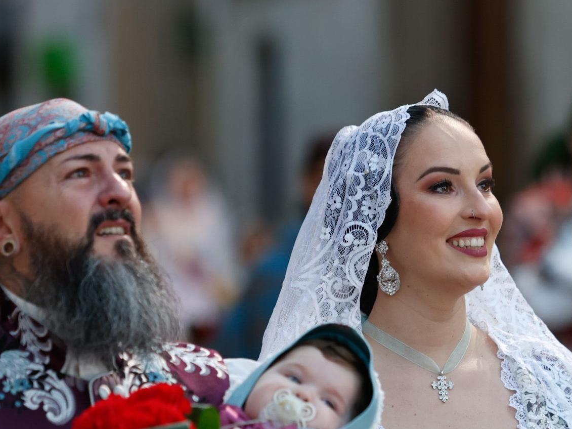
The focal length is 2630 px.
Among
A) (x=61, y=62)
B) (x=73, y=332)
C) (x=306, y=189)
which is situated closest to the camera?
(x=73, y=332)

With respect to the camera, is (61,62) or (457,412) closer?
(457,412)

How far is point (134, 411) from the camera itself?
16.3 ft

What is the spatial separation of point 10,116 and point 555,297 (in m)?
6.68

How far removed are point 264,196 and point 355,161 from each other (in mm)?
25893

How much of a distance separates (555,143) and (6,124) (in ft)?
31.0

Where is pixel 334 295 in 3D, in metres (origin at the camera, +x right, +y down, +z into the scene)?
(0.12, 0.21, 6.69)

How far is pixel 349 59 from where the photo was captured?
96.1 feet

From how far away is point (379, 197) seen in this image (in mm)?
6564

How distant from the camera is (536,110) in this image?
24289 millimetres

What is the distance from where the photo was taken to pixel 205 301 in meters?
23.3

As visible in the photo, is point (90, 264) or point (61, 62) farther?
point (61, 62)

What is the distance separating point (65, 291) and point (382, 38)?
22.0 metres

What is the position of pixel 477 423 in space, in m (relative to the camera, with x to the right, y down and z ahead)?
(0.47, 0.52, 6.50)

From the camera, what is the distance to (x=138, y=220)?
255 inches

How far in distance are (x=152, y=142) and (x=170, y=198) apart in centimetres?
1013

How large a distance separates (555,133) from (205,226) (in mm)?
7868

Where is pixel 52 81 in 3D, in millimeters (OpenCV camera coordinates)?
(-3211, -1832, 36092)

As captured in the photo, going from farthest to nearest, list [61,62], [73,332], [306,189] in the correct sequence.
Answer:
[61,62] → [306,189] → [73,332]

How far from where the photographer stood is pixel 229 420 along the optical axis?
546cm

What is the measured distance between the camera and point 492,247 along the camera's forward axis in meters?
6.80

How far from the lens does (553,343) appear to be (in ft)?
23.3

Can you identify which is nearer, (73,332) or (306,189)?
(73,332)
